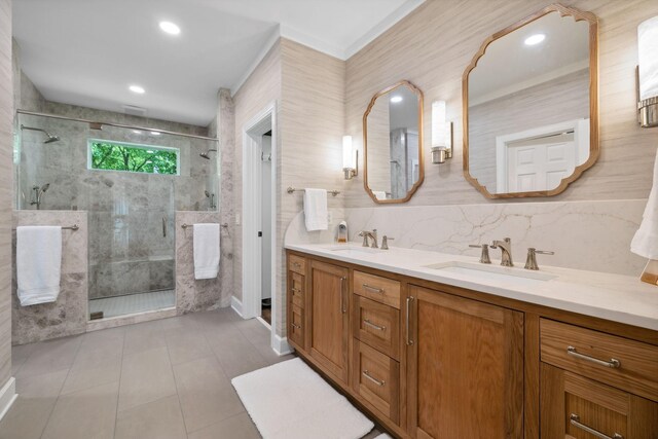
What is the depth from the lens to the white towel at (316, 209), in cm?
231.1
